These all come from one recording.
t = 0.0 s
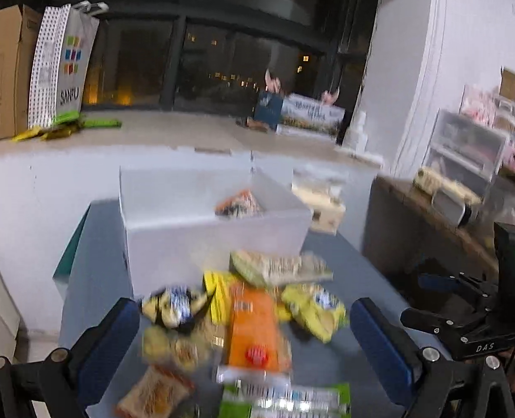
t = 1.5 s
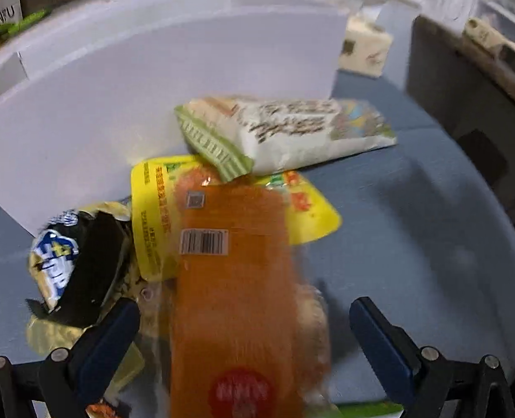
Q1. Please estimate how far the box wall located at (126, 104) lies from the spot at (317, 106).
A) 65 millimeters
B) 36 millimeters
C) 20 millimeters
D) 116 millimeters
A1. D

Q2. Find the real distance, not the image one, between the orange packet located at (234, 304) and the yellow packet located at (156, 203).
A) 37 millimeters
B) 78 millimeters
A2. B

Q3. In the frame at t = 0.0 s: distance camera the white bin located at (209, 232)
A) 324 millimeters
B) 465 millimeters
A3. A

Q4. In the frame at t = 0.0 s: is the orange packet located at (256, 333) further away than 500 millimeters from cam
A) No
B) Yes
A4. A

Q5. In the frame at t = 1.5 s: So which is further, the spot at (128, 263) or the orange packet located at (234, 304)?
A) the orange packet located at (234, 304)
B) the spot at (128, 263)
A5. B

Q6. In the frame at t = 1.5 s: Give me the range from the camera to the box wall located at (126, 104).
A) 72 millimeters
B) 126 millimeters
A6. B

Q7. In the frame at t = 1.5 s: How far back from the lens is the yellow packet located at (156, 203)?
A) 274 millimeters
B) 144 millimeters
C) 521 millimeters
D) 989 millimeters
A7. B

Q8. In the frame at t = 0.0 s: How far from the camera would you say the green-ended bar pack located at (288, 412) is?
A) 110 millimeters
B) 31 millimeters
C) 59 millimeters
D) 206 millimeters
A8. D

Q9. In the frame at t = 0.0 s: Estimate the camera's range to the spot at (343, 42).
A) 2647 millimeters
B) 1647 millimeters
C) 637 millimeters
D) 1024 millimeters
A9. D

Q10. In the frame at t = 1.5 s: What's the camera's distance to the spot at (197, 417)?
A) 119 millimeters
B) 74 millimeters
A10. B

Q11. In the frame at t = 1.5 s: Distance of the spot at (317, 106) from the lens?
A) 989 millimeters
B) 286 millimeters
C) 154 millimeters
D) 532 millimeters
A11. C

